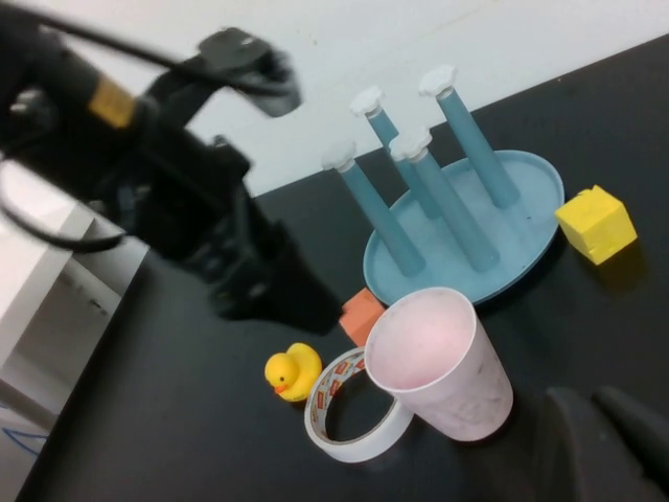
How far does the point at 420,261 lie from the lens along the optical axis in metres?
0.442

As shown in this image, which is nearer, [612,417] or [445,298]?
[612,417]

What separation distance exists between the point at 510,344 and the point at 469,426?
0.065 m

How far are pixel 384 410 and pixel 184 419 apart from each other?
183 mm

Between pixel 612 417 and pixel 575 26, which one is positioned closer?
pixel 612 417

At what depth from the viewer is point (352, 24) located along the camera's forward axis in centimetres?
54.9

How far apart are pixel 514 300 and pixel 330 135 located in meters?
0.314

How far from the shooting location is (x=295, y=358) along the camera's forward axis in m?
0.437

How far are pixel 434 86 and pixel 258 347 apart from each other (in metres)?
0.240

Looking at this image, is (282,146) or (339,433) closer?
(339,433)

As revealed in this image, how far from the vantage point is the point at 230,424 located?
1.512ft

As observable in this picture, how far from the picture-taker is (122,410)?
1.802 ft

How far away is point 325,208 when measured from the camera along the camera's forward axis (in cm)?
57.7

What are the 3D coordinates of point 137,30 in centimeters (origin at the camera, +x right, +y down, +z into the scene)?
(-19.1, -23.2, 64.6)

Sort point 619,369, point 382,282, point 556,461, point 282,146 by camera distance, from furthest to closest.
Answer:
point 282,146
point 382,282
point 619,369
point 556,461

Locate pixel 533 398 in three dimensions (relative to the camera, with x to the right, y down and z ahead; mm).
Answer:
(111, 75, 340)

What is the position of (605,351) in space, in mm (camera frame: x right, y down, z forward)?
(147, 49, 335)

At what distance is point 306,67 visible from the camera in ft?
1.946

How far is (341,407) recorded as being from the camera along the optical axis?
1.343 ft

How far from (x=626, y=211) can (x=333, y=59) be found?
0.302m

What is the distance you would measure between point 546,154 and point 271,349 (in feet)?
0.825

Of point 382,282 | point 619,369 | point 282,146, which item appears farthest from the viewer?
point 282,146

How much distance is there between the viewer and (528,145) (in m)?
0.477
